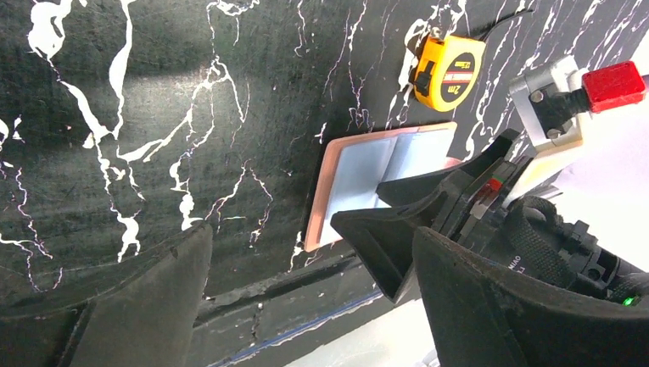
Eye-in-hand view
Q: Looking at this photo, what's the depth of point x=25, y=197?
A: The range from the camera to point x=25, y=197 is 163 mm.
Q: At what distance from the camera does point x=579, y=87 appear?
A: The z-distance from the camera to point x=579, y=87 is 165 mm.
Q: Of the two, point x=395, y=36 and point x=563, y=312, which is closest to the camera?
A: In this photo, of point x=395, y=36 and point x=563, y=312, the one closer to the camera is point x=563, y=312.
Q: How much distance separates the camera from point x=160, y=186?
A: Point x=160, y=186 appears at a camera distance of 202 mm.
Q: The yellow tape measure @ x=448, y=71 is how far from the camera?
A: The camera depth at the yellow tape measure @ x=448, y=71 is 274 mm.
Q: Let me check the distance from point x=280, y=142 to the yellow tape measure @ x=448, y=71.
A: Taking depth into account, point x=280, y=142 and the yellow tape measure @ x=448, y=71 are 138 mm apart.
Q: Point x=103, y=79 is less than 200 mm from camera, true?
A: Yep
